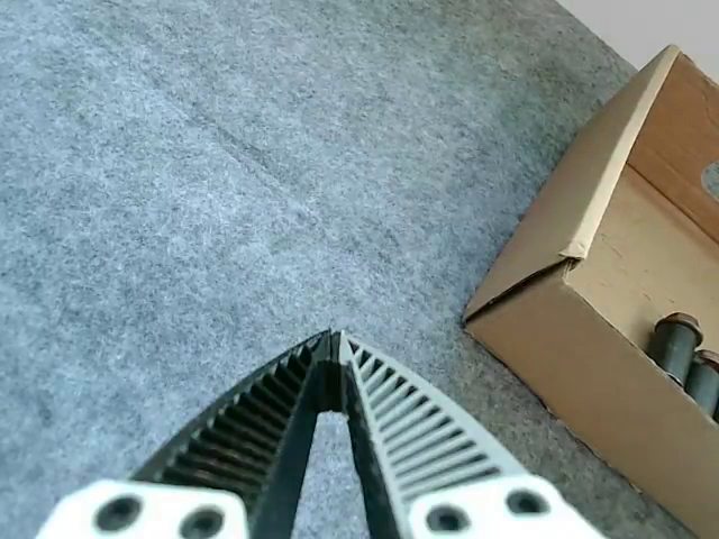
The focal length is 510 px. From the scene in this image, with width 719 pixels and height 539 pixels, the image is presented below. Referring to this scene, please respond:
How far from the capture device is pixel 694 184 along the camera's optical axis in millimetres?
299

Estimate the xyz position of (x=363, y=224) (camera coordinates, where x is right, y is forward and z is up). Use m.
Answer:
(0.005, 0.207, 0.016)

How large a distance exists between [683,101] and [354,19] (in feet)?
0.594

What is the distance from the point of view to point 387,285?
0.199 m

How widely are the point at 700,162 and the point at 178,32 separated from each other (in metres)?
0.283

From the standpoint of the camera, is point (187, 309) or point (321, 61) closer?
point (187, 309)

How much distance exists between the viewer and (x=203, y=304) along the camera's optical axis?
16.6cm

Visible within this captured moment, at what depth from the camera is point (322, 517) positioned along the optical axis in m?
0.156

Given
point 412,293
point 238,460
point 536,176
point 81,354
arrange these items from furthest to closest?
1. point 536,176
2. point 412,293
3. point 81,354
4. point 238,460

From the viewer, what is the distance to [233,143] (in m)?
0.195

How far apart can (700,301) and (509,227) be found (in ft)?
0.419

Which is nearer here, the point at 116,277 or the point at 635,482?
the point at 116,277

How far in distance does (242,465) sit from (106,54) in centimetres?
17.0

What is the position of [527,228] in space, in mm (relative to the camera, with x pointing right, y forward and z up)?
(76, 220, 16)

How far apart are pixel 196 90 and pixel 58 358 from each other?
0.111 metres

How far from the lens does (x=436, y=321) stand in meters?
0.203

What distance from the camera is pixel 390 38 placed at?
0.262 m

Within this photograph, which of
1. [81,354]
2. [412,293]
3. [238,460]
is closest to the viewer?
[238,460]

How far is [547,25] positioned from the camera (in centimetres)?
34.1

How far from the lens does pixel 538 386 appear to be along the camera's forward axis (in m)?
0.201

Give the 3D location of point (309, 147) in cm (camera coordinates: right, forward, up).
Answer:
(-1.7, 21.0, 4.8)

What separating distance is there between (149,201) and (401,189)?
0.343 ft

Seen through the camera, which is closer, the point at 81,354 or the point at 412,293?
the point at 81,354
